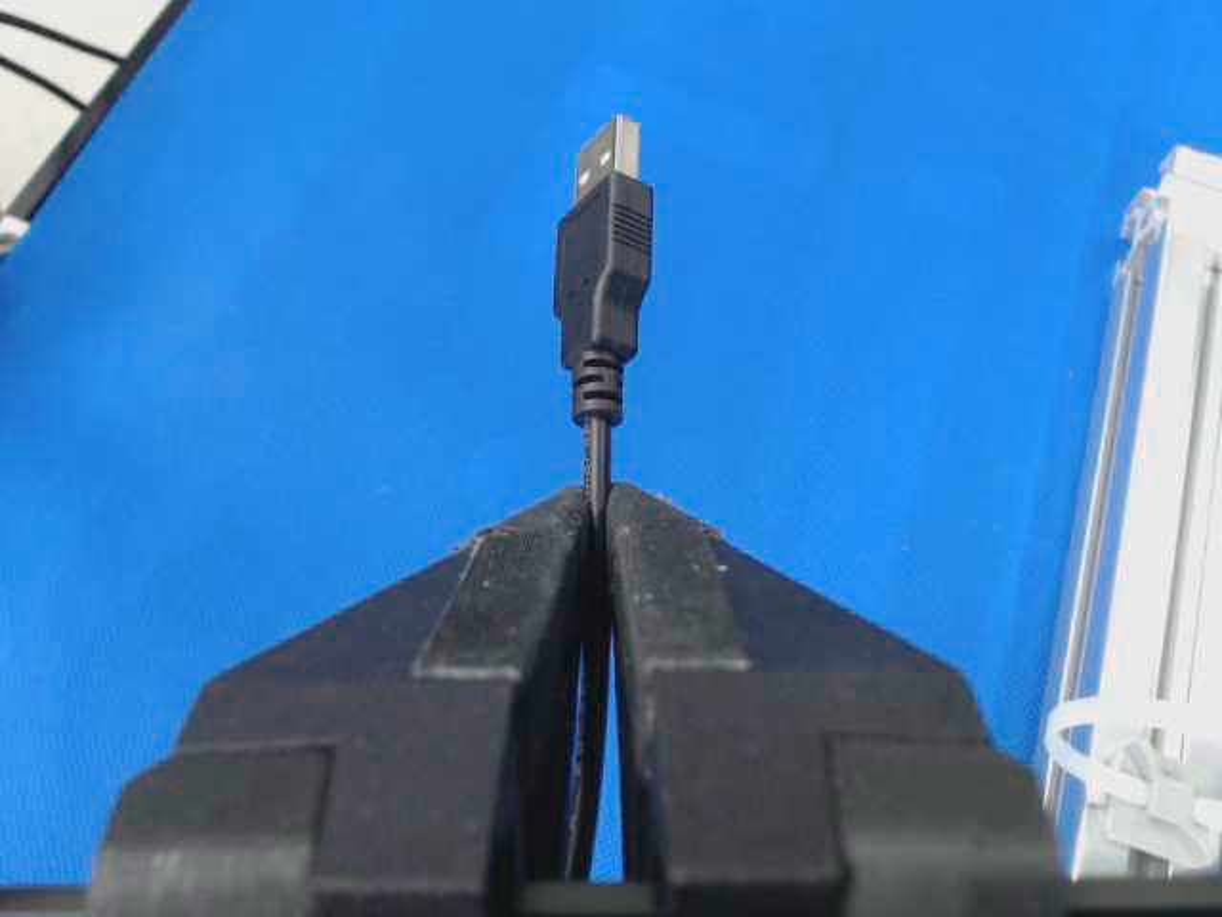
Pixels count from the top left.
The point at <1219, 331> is 0.8 inches above the tabletop.
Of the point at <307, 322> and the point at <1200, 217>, the point at <307, 322> is lower.
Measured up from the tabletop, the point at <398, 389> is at 0.0 inches.
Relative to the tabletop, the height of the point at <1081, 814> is 1.0 inches.
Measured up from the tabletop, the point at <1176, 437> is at 0.9 inches.
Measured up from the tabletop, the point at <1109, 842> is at 1.1 inches.
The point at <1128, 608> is 1.0 inches above the tabletop.
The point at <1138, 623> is 0.9 inches above the tabletop.
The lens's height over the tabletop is 10.4 inches.
